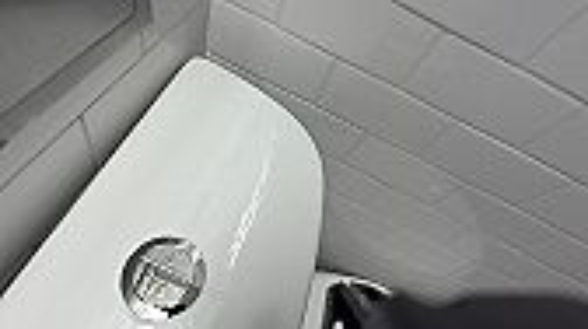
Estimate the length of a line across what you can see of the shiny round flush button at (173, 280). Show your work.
True size ≈ 5.6 cm
Endpoints: (124, 280), (201, 280)
Apparent size = 201 - 124 = 77 px
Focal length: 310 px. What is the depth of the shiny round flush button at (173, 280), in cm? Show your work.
Distance from the camera = focal length * true size / apparent size = 310 * 5.6 / 77 = 22.5 cm
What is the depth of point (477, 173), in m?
0.408
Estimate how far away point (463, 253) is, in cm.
54.8
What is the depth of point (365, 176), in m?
0.492
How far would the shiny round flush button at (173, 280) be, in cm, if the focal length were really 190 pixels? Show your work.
Distance from the camera = focal length * true size / apparent size = 190 * 5.6 / 77 = 13.8 cm
